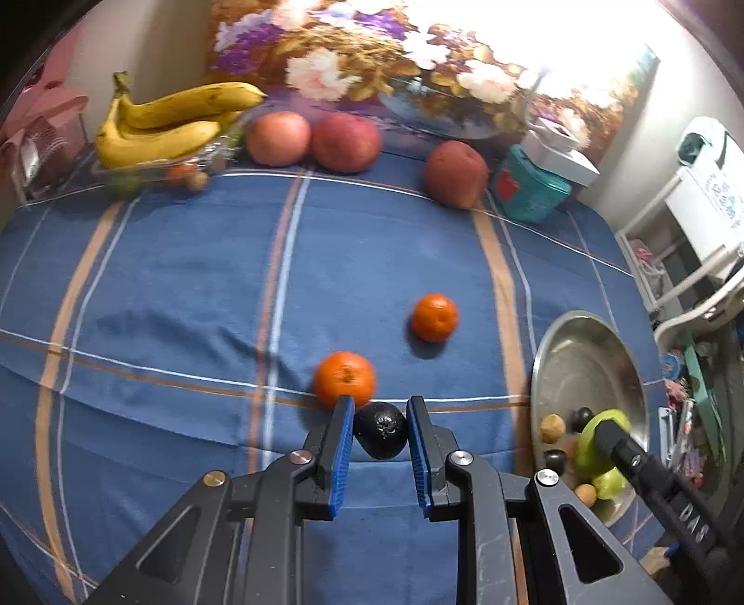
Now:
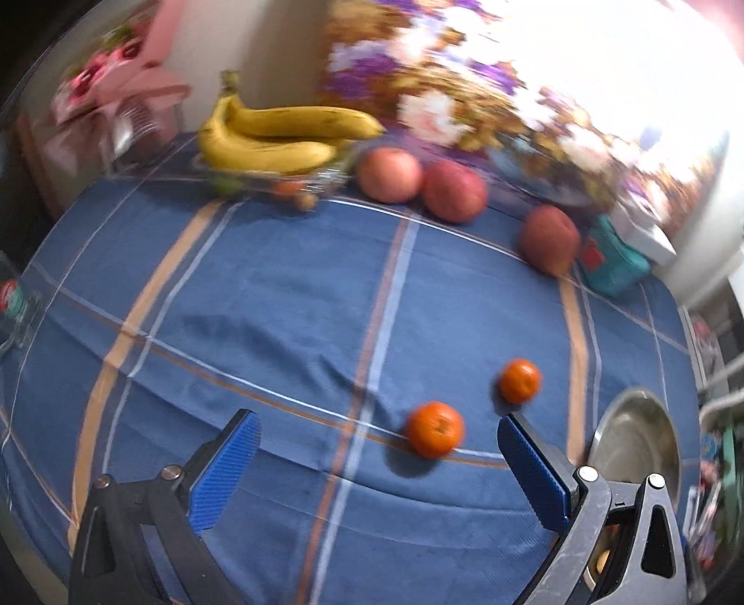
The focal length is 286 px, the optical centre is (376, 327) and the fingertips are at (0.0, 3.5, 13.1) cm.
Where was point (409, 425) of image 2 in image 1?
[316, 381]
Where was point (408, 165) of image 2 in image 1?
[296, 125]
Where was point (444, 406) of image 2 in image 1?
[349, 354]
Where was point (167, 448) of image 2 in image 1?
[105, 455]
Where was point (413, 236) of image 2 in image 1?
[305, 192]
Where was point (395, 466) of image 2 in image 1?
[311, 426]
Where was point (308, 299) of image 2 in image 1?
[205, 275]
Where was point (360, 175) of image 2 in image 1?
[248, 144]
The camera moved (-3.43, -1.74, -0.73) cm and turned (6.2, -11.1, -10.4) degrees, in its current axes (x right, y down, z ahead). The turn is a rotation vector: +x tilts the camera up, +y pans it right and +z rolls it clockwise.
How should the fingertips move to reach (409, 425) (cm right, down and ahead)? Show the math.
In image 1: (316, 381)
Lens distortion: too large to triangulate
Estimated depth ≈ 18.4 cm
Right of the camera ≈ 2.2 cm
Down from the camera ≈ 6.6 cm
From the fingertips = (right, down, depth) − fingertips = (2.2, 6.6, 18.4) − (0.0, 3.5, 13.1) = (2.2, 3.1, 5.3) cm
Between the fingers? no
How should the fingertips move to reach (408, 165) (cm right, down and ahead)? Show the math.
In image 1: (296, 125)
Lens distortion: too large to triangulate
Estimated depth ≈ 28.0 cm
Right of the camera ≈ 3.6 cm
Down from the camera ≈ -17.9 cm
From the fingertips = (right, down, depth) − fingertips = (3.6, -17.9, 28.0) − (0.0, 3.5, 13.1) = (3.6, -21.4, 14.9) cm
Between the fingers? no
